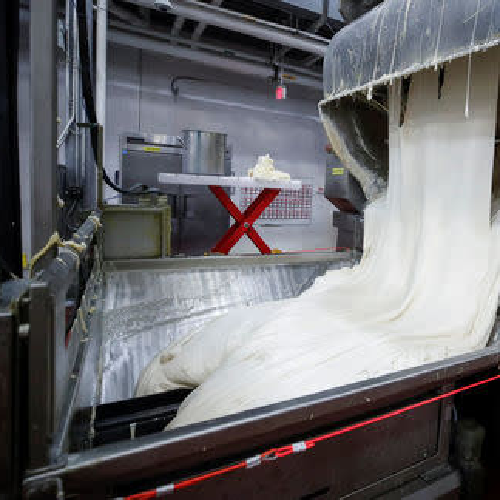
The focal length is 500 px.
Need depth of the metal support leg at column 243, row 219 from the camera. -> 4.50 m
